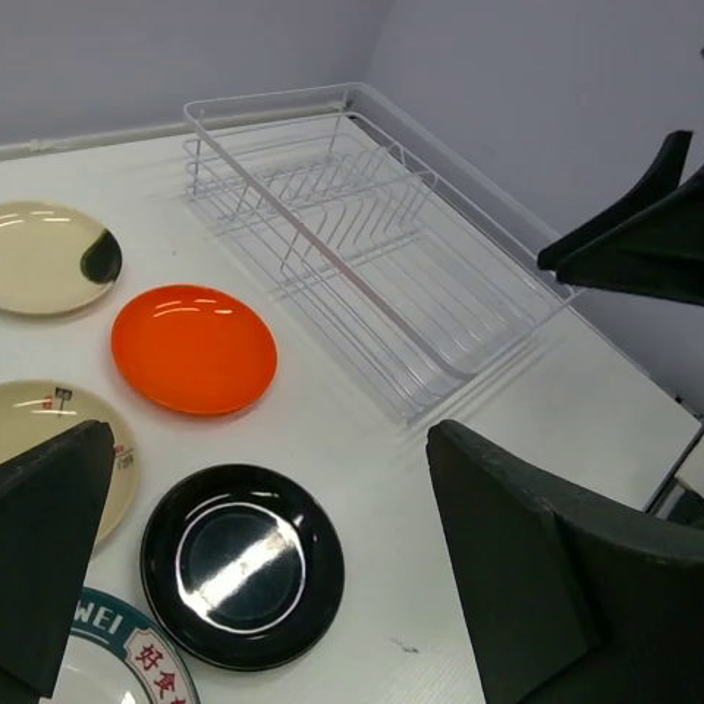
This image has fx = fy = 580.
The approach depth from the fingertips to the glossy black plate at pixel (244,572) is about 0.060 m.
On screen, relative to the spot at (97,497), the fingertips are higher.
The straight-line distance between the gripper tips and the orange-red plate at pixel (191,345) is 0.390 m.
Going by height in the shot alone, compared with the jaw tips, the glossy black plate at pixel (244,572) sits lower.
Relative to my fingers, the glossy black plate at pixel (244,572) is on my left.
